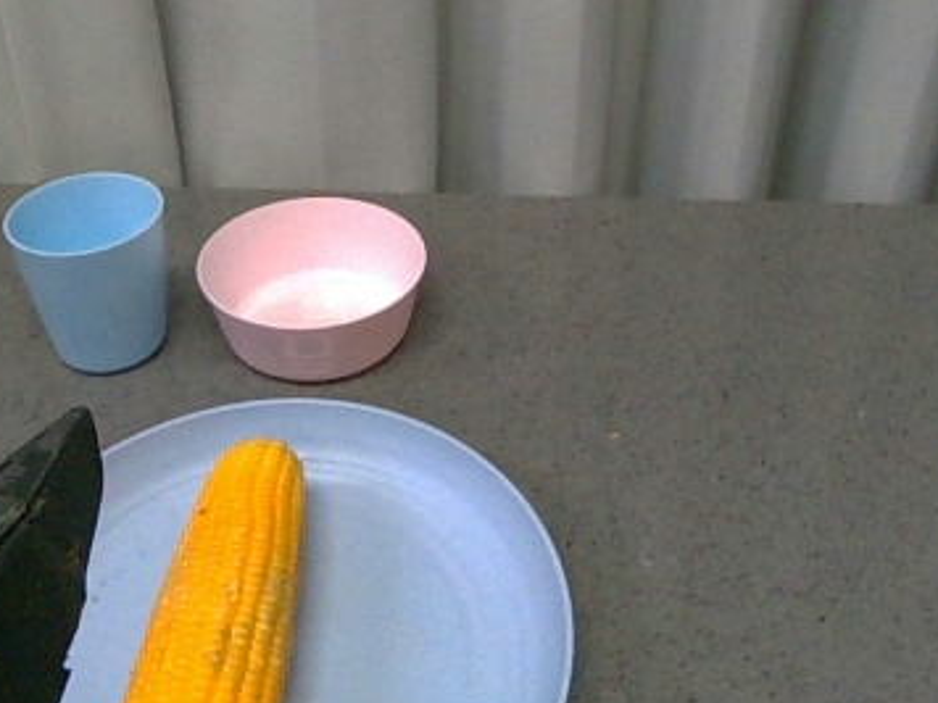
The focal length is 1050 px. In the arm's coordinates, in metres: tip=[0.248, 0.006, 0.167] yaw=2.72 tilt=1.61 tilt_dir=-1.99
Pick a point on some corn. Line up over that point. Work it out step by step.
Corn: pixel (217, 633)
Where the gripper would land: below the picture
Error right in the picture: about -0.084 m
Error up in the picture: about 0.162 m
Picture right, in the arm's axes = (cos(yaw), sin(yaw)) = (cos(2.72), sin(2.72)) = (-0.912, 0.409)
Picture up, in the arm's axes = (-sin(yaw), cos(yaw)) = (-0.409, -0.912)
Move = error right * picture right + error up * picture up = -0.084 * (-0.912, 0.409) + 0.162 * (-0.409, -0.912) = (0.010, -0.182) m
New position = tip + move = (0.248, 0.006) + (0.010, -0.182) = (0.258, -0.176) m
Distance to move = sqrt(0.010^2 + (-0.182)^2) = 0.182 m
Lined up before the move (within 0.02 m)? 0.182 >= 0.02, so no
